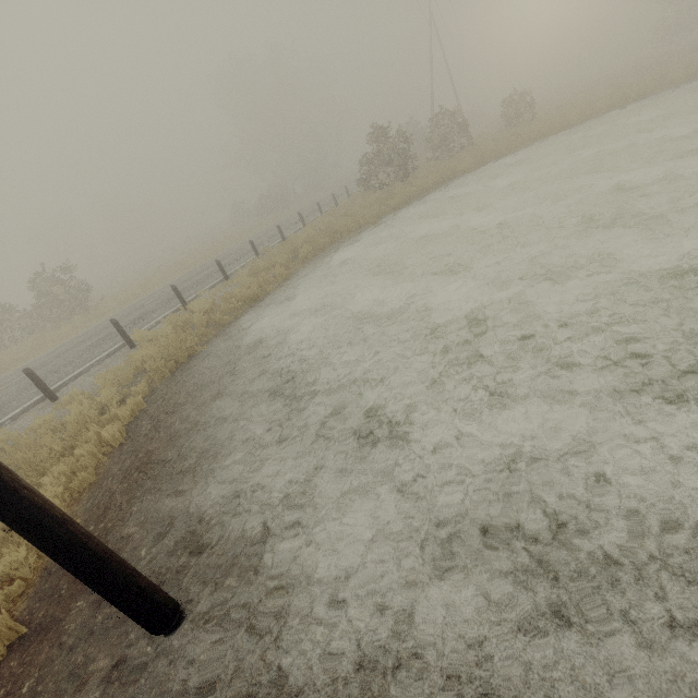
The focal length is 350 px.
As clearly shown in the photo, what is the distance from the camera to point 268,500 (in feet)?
13.3

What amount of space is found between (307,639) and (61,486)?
4582 mm

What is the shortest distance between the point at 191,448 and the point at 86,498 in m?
1.64

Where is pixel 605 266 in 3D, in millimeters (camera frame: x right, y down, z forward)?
(4439, -1423, 6031)

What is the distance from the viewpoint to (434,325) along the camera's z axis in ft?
20.6

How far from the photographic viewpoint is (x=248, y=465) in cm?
470

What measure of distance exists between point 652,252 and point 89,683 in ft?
29.8

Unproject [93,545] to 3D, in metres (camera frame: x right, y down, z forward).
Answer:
(-2.13, 1.64, 2.91)

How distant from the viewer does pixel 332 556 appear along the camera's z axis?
3.23 meters

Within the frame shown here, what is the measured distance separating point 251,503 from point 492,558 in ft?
8.70

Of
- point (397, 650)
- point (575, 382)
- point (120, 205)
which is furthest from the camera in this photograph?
point (120, 205)

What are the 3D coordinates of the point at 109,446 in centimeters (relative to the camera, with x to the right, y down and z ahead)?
(-429, 175, 625)

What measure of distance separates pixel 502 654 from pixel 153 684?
271 cm

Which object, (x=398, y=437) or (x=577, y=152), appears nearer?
(x=398, y=437)

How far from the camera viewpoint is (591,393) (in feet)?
12.6

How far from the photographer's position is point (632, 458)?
10.1 ft

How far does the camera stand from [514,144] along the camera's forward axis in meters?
20.5

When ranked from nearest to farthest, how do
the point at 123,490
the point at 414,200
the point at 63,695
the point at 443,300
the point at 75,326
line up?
the point at 63,695 → the point at 123,490 → the point at 443,300 → the point at 414,200 → the point at 75,326

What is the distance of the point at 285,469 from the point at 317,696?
2262 millimetres

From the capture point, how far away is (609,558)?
2.53 m

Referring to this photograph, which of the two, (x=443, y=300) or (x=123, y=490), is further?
(x=443, y=300)

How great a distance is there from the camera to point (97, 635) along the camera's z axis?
3314mm

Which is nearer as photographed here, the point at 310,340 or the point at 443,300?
the point at 443,300
